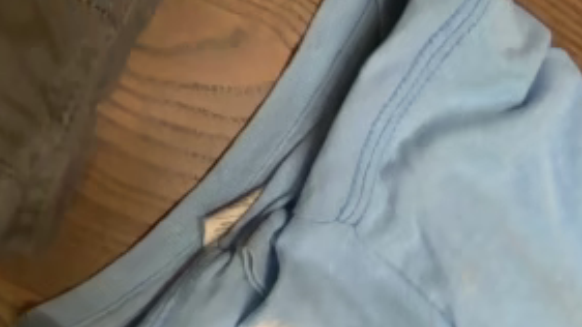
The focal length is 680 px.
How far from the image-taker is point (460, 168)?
0.883 ft

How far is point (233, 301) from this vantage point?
25.2 cm

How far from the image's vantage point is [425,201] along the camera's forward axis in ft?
0.88

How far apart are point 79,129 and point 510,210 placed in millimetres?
174

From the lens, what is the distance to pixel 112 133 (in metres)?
0.23

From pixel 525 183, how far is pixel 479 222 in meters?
0.02

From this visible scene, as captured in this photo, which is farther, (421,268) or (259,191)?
(421,268)

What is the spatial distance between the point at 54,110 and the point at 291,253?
0.12 meters

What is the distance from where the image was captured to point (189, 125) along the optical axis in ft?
0.80

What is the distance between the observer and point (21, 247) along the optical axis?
0.589 feet

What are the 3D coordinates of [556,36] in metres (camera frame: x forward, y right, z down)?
(0.281, 0.099, -0.048)

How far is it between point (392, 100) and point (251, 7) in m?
0.06

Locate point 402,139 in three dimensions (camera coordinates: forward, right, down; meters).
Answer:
(0.261, 0.040, -0.009)

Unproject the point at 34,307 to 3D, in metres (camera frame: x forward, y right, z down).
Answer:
(0.232, -0.093, 0.053)

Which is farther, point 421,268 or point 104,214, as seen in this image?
point 421,268

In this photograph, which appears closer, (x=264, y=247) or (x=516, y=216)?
(x=264, y=247)

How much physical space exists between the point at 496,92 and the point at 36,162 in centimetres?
17.8

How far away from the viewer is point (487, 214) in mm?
276

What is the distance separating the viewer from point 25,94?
0.15 meters

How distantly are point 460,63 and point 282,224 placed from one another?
0.09 m

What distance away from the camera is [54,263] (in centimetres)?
23.3
